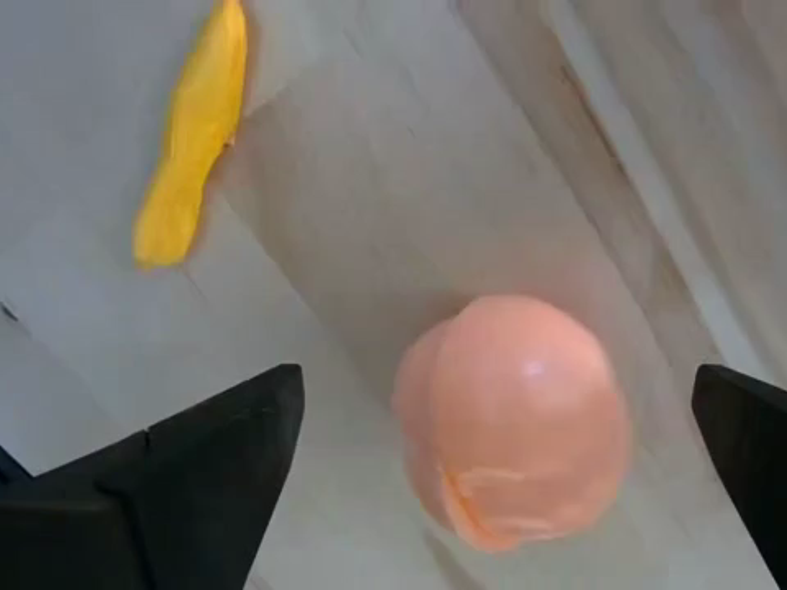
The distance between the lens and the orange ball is 0.11 m.
